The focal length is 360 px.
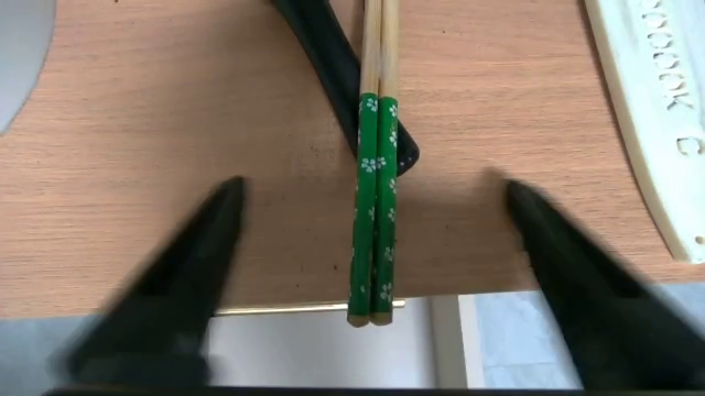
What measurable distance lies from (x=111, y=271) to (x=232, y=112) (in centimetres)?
8.1

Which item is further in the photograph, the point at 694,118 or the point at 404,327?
the point at 404,327

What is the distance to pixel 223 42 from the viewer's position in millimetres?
167

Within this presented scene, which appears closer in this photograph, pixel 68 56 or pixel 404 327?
pixel 68 56

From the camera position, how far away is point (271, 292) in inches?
5.60

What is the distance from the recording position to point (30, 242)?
141 mm

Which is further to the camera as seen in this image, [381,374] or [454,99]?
[381,374]

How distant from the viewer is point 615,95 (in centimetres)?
16.0

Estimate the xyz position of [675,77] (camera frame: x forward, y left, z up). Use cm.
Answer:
(16.4, -14.9, 5.5)

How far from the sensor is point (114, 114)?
15.6 cm

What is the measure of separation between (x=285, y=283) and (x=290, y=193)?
0.04 metres

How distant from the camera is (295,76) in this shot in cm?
16.4

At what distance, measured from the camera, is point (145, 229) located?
0.14 metres

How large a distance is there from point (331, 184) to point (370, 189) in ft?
0.10

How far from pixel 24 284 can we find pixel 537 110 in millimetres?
225

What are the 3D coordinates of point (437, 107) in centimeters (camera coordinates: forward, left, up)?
(16.3, -3.9, 4.1)

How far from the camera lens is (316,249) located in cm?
14.6

